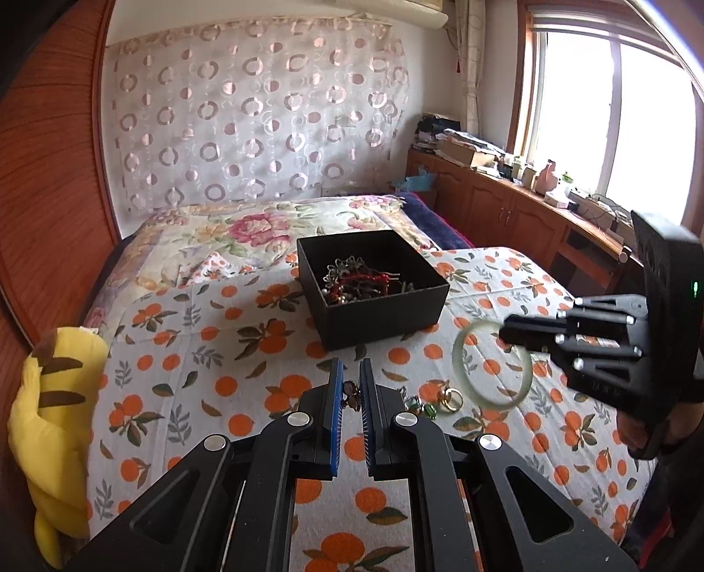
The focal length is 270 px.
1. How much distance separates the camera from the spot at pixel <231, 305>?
295 mm.
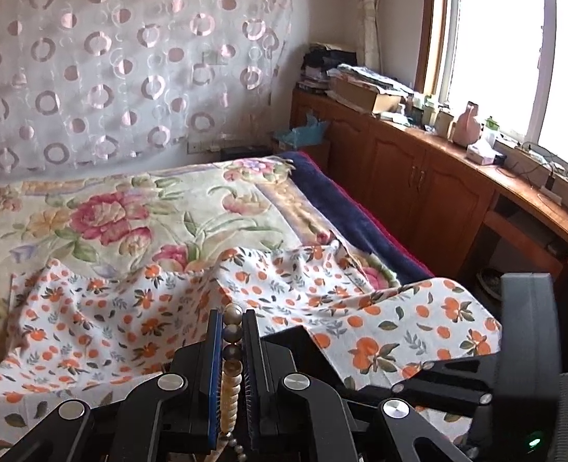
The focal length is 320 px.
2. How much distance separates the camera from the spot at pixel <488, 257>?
1452 mm.
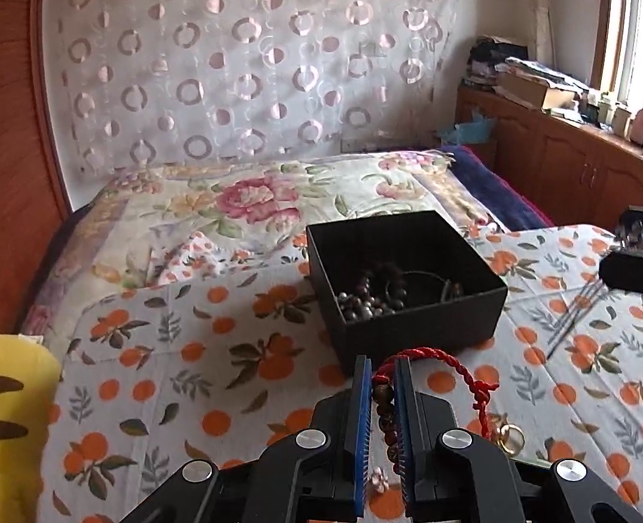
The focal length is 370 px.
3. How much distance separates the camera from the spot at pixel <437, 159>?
1406 mm.
